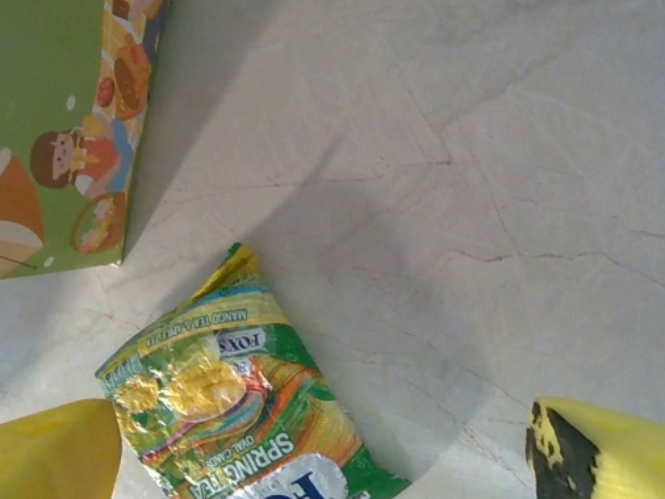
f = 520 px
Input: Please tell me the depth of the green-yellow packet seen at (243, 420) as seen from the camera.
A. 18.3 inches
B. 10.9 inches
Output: B
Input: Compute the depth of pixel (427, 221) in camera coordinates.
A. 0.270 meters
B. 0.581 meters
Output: A
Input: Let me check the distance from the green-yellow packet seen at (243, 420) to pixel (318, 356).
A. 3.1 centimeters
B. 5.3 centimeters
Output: B
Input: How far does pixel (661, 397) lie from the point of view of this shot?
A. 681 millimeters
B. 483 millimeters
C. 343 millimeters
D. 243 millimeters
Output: D
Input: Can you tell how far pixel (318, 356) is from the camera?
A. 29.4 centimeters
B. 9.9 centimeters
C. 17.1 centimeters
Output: A
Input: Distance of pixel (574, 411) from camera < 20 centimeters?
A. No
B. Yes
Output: B
